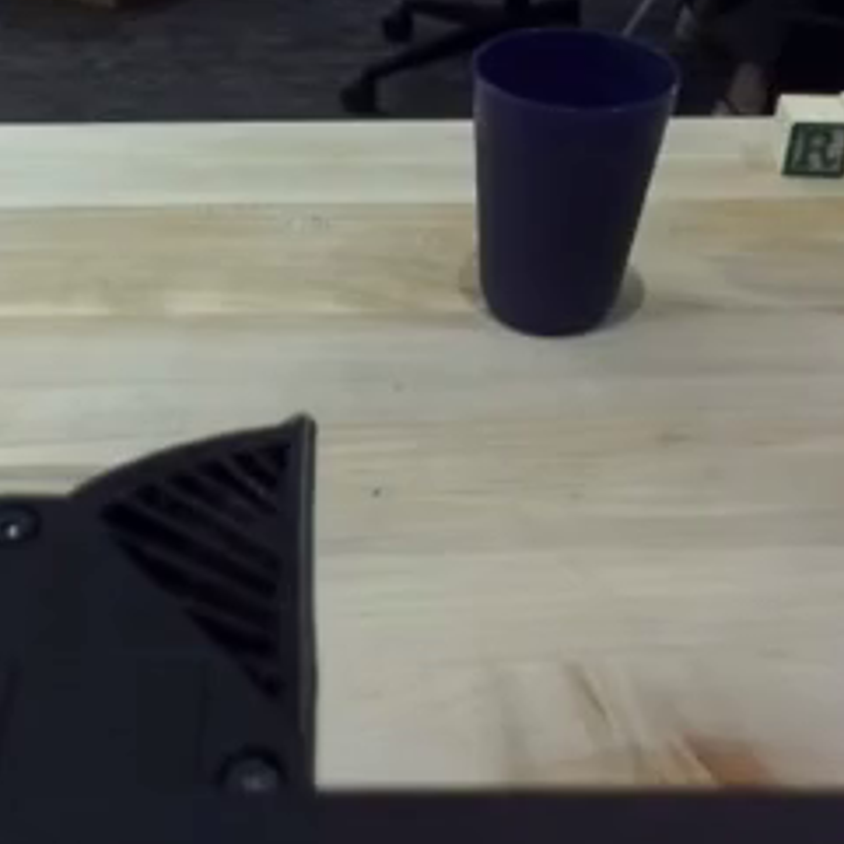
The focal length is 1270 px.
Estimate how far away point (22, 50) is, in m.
2.457
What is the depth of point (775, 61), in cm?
182.9
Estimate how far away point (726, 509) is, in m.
0.431
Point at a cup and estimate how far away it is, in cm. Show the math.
Position in the image: (548, 236)
Endpoints: (576, 29), (576, 330)
Apparent size = 330 − 29 = 301 px
Actual size ≈ 11.8 cm
Distance = focal length × actual size ÷ apparent size = 1270 × 11.8 ÷ 301 = 49.8 cm
